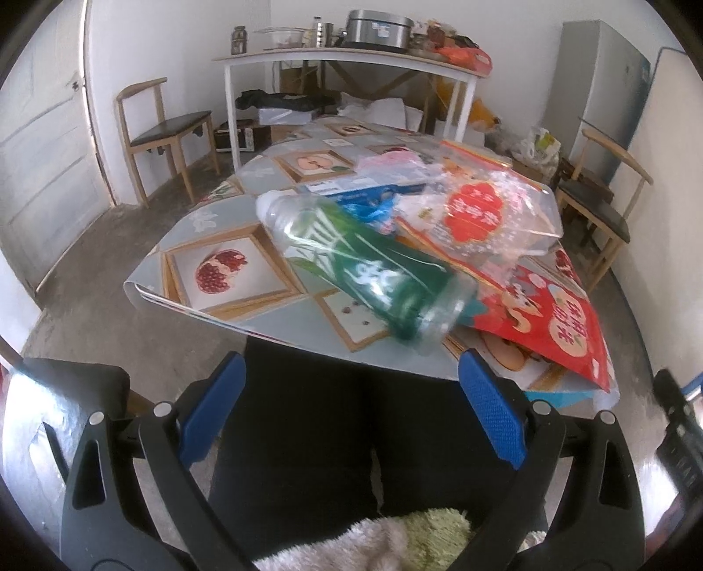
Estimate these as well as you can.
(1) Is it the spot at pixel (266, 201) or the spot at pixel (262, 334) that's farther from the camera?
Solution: the spot at pixel (266, 201)
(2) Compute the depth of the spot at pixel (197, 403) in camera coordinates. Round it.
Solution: 7 cm
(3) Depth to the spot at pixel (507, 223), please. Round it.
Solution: 24 cm
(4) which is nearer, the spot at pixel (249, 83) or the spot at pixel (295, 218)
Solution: the spot at pixel (295, 218)
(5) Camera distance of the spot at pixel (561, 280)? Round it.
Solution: 29 cm
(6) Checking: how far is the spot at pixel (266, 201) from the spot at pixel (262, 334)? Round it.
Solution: 14 cm
